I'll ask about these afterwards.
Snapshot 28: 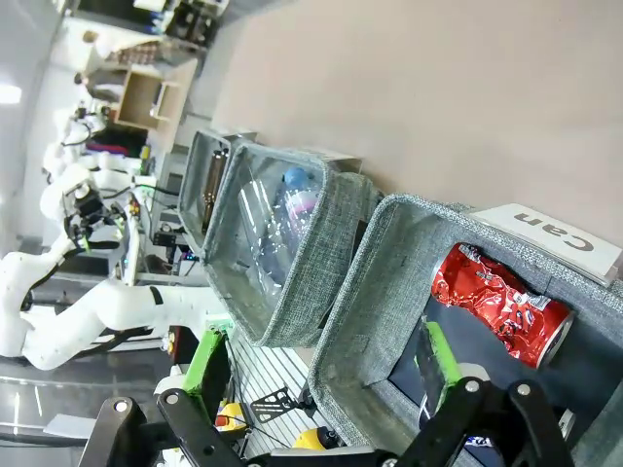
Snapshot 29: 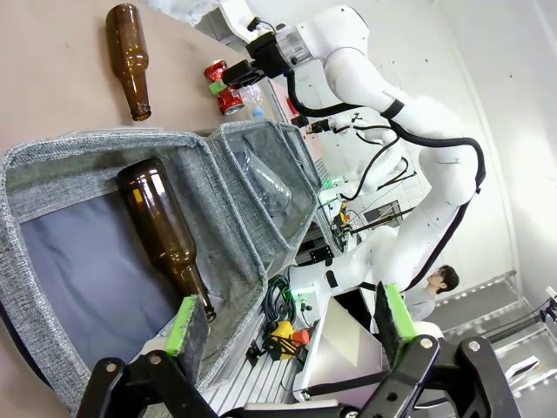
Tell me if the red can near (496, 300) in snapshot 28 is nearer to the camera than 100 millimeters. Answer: Nope
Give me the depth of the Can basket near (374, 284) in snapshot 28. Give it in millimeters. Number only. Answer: 338
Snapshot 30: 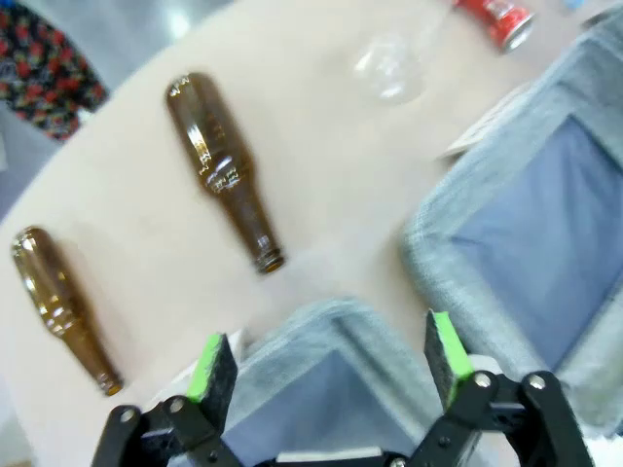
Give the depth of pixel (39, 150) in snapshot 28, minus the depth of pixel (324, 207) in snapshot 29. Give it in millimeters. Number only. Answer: 1858
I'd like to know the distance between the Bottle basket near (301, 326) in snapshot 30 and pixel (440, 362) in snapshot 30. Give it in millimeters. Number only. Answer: 135
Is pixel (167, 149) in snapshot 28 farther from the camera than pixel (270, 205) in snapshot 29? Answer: Yep
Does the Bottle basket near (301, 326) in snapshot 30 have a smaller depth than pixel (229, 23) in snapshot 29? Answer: Yep
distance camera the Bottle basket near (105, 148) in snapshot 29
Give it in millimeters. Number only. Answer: 233
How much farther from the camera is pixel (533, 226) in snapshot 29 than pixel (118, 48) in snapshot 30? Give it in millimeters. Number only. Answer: 1218
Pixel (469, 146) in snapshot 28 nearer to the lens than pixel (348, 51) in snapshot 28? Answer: Yep
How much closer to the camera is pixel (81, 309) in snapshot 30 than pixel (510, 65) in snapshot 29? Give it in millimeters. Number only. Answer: 1474
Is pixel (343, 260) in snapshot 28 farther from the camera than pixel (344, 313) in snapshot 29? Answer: Nope
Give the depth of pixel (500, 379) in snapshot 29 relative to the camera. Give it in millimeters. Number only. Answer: 66
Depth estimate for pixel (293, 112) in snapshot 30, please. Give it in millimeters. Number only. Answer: 308
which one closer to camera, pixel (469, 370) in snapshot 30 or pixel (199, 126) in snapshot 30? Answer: pixel (469, 370) in snapshot 30
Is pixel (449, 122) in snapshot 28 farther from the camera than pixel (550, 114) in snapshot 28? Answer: Yep
